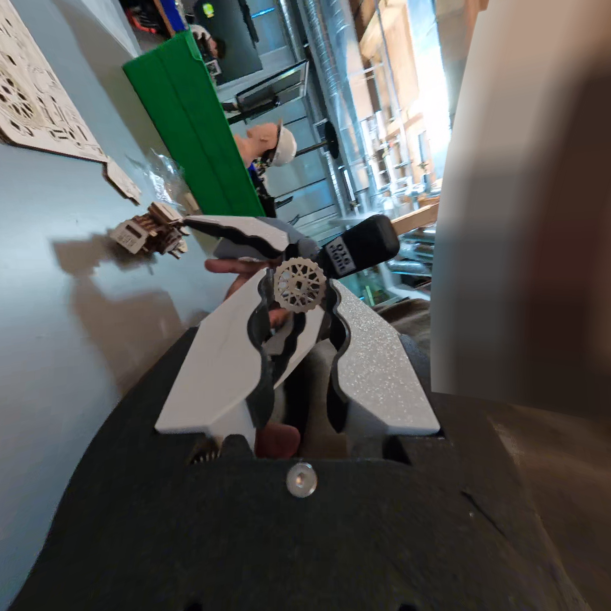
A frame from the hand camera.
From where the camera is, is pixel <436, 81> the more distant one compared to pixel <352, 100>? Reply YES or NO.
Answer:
NO.
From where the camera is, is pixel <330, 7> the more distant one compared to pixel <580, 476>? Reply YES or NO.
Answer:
YES.
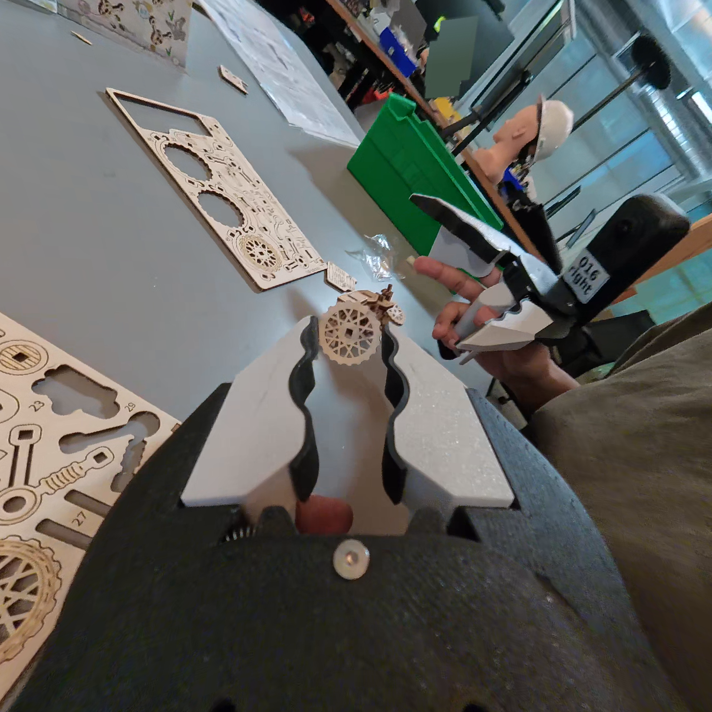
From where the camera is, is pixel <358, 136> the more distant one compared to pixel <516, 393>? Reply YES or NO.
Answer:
YES.
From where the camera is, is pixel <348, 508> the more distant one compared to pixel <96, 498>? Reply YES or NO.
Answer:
YES.
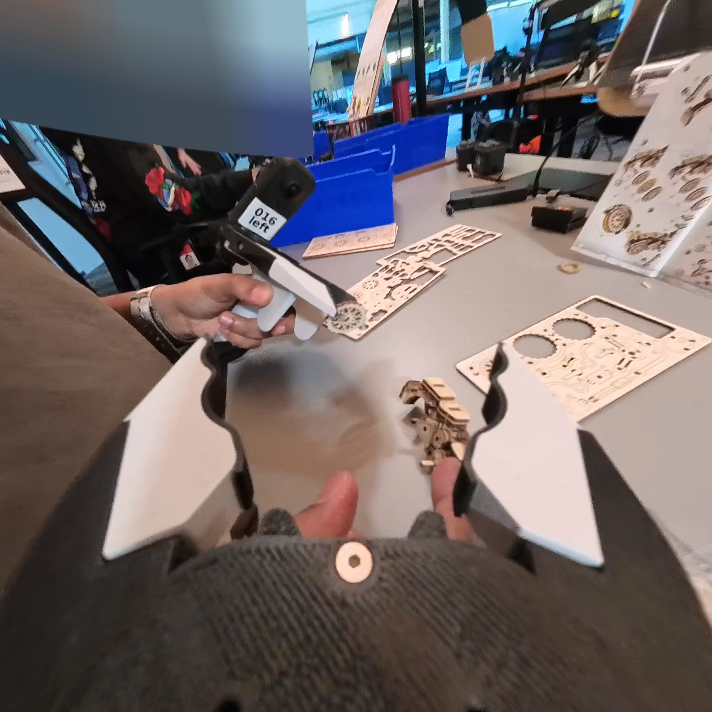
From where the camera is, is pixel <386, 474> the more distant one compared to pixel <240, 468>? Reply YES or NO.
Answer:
YES.
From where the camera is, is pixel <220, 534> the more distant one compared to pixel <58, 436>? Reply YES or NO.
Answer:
NO.
